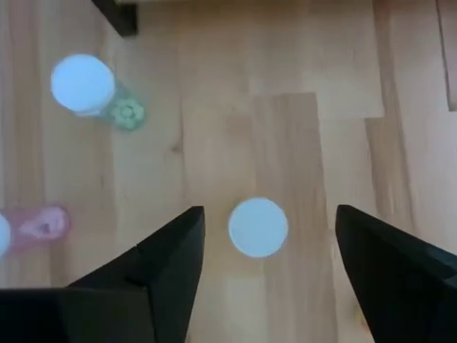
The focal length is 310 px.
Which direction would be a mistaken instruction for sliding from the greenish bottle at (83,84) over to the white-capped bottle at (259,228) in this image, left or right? left
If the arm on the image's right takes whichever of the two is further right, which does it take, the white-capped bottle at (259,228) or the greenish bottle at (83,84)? the white-capped bottle
